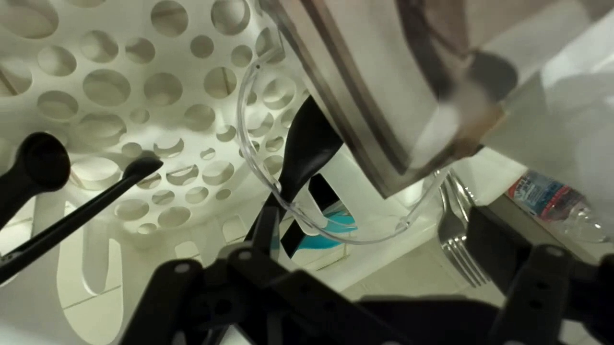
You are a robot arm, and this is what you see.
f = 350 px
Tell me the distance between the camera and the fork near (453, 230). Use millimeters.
Its depth is about 267 mm.
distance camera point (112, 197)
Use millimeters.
Roughly 187 mm.
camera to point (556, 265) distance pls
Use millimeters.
The depth is 107 mm.
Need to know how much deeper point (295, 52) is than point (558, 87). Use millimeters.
73 mm.
